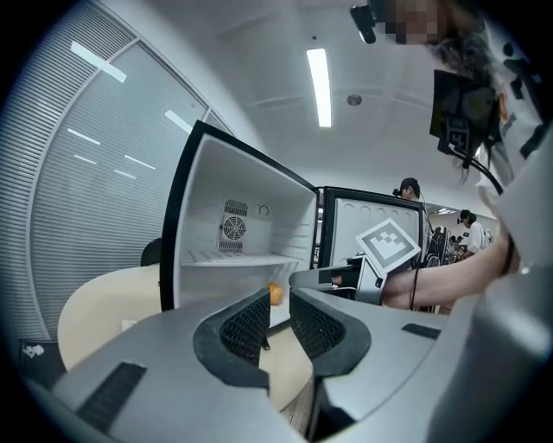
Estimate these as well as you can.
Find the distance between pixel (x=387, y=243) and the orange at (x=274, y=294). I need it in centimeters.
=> Somewhere around 36.0 centimeters.
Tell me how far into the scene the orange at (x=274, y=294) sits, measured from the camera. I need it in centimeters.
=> I'd estimate 39.1 centimeters.
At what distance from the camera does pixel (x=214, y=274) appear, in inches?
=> I'd estimate 15.8 inches.
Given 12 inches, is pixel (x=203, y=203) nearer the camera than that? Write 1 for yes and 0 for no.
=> 0
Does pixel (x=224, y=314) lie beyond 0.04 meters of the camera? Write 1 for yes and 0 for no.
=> 1
